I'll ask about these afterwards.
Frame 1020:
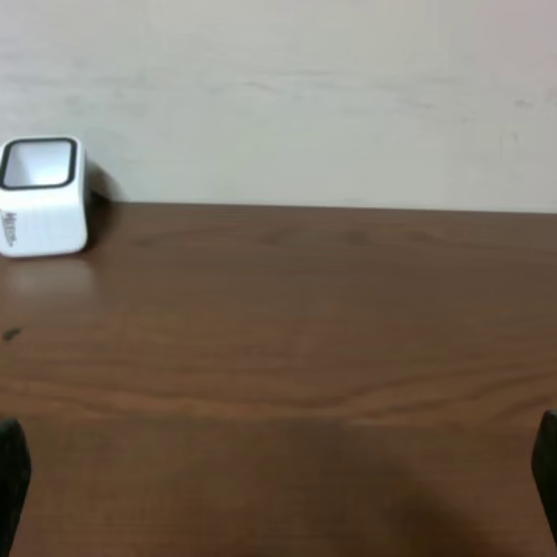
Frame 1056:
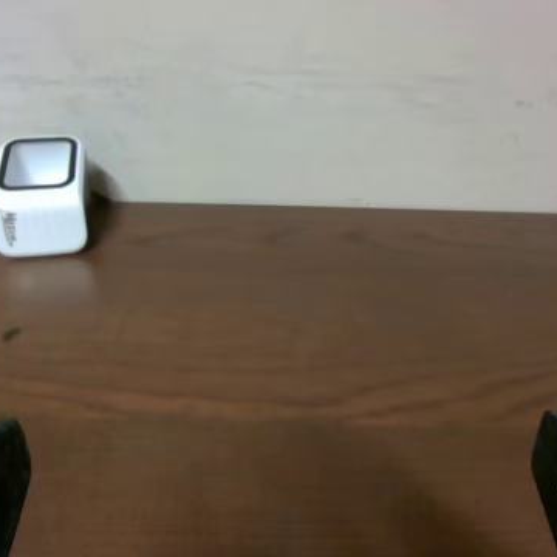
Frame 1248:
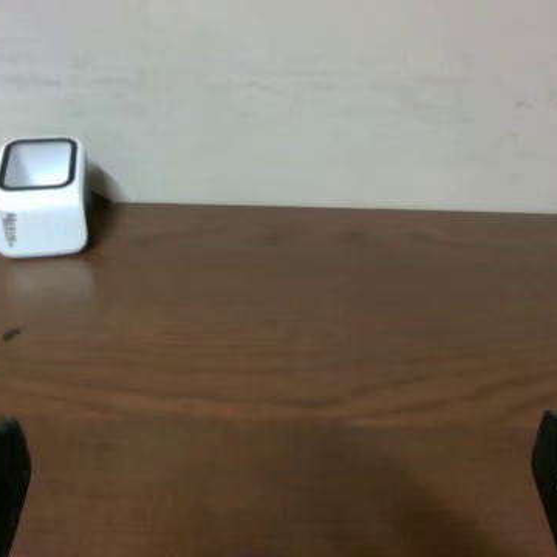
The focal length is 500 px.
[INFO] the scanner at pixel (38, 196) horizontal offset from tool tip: Left: 0.222 m.
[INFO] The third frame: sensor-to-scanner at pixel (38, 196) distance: 0.467 m.
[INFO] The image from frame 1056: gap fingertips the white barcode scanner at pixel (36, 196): 0.447 m.
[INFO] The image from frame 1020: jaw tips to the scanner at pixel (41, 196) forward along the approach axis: 0.383 m.
